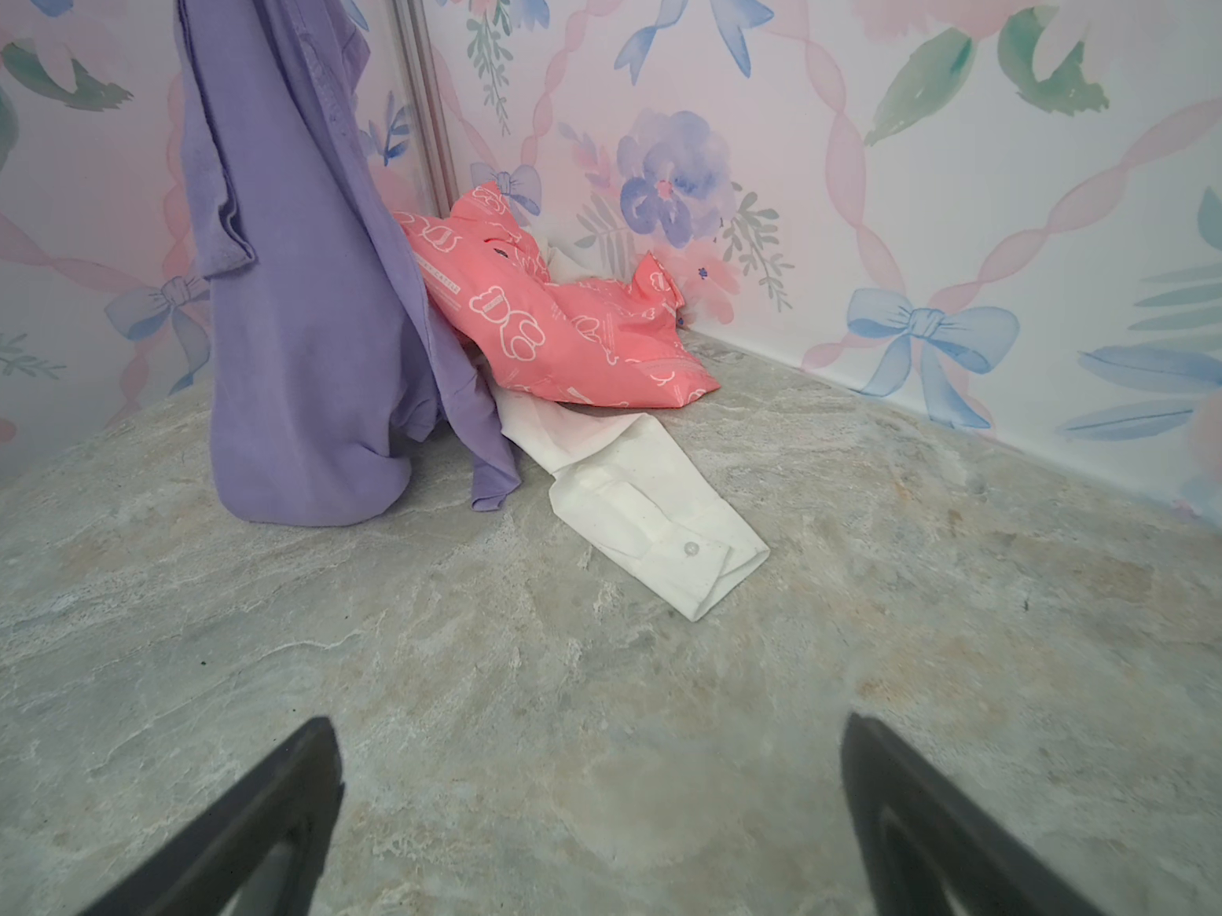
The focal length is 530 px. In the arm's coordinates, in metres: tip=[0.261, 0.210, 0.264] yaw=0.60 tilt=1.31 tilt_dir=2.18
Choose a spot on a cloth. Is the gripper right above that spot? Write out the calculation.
Cloth: pixel (629, 492)
Where the gripper would land: below the image
Offset right in the image ≈ 0.030 m
Offset up in the image ≈ 0.281 m
Image right, in the arm's axes = (cos(yaw), sin(yaw)) = (cos(0.60), sin(0.60)) = (0.825, 0.565)
Image up, in the arm's axes = (-sin(yaw), cos(yaw)) = (-0.565, 0.825)
Move = offset right × image right + offset up × image up = 0.030 × (0.825, 0.565) + 0.281 × (-0.565, 0.825) = (-0.134, 0.249) m
New position = tip + move = (0.261, 0.210) + (-0.134, 0.249) = (0.127, 0.459) m
Length of the move = √((-0.134)² + 0.249²) = 0.283 m
Lined up (within 0.02 m)? 0.283 ≥ 0.02, so no
